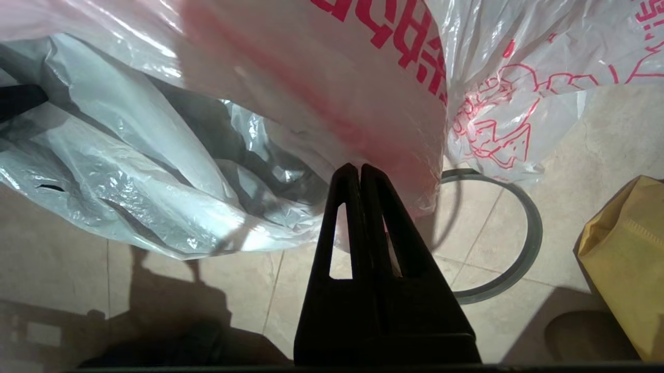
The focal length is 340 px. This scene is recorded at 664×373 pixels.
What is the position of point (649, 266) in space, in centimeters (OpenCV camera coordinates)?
(41.2, 10.0, 43.2)

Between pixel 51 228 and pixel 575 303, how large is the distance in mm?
935

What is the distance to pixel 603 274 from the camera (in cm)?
49.2

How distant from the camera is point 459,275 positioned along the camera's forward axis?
57.9cm

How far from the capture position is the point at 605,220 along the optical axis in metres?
0.51

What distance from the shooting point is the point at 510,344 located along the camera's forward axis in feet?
2.11

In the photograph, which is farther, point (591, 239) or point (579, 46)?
point (591, 239)

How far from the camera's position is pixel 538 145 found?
398 millimetres

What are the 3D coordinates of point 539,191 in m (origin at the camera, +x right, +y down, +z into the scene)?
(0.315, 0.004, 0.507)

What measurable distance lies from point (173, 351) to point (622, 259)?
71.1 cm

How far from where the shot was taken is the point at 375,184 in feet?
0.39

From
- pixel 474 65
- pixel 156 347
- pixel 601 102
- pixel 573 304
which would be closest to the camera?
pixel 474 65

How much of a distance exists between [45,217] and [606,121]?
895 millimetres

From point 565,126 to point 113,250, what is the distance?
2.359ft

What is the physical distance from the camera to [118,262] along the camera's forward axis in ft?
1.99

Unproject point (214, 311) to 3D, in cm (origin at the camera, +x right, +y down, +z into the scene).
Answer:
(-22.7, 23.6, 64.3)

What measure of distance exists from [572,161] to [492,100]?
24.9 centimetres

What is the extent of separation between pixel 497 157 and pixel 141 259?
1.977 feet

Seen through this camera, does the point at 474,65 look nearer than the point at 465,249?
Yes

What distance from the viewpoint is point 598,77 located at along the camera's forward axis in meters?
0.27

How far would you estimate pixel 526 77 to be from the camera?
29.0 cm

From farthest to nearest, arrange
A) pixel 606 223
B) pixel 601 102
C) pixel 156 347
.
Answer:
pixel 156 347, pixel 606 223, pixel 601 102

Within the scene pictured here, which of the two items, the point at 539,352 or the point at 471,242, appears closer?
the point at 471,242
